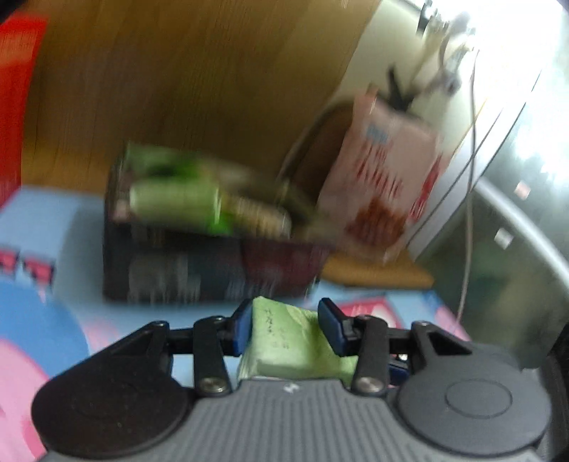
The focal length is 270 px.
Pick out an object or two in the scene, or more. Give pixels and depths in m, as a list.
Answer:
- wooden tray [376,275]: 0.394 m
- dark open-topped box [199,263]: 0.186 m
- large pink snack bag [387,185]: 0.353 m

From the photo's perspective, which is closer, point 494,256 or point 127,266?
point 127,266

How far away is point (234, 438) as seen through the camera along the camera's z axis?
0.044 metres

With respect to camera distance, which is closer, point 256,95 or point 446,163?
point 256,95

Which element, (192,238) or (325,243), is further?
(325,243)

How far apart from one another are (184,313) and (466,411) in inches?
7.98

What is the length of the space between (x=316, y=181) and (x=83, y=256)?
12.42 inches

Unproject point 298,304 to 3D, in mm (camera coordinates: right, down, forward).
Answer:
(8, 60, 276)

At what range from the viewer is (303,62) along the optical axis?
0.848ft

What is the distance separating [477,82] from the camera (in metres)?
0.403

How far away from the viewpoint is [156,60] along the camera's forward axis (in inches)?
8.11

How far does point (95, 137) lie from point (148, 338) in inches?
11.11

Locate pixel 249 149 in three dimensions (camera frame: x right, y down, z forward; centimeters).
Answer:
(-5.5, -12.7, 33.1)

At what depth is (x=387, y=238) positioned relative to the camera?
399mm

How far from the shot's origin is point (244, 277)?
21.7cm

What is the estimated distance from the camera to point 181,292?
7.67 inches

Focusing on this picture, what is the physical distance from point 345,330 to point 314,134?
316mm

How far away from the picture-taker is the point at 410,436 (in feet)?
0.138
